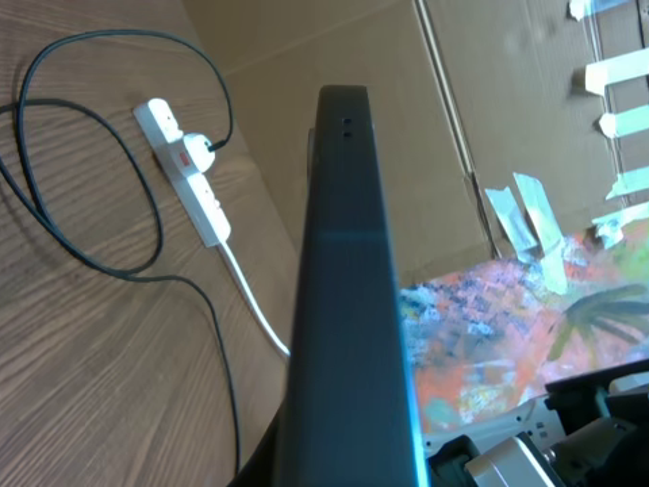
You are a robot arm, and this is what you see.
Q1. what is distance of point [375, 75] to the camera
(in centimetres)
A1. about 91.2 cm

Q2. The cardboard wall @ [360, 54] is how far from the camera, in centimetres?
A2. about 90.1 cm

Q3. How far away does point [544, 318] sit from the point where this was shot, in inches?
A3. about 42.7 in

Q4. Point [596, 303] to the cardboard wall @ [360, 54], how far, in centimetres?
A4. about 82.8 cm

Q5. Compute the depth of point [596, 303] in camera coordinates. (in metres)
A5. about 1.060 m

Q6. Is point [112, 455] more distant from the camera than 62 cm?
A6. no

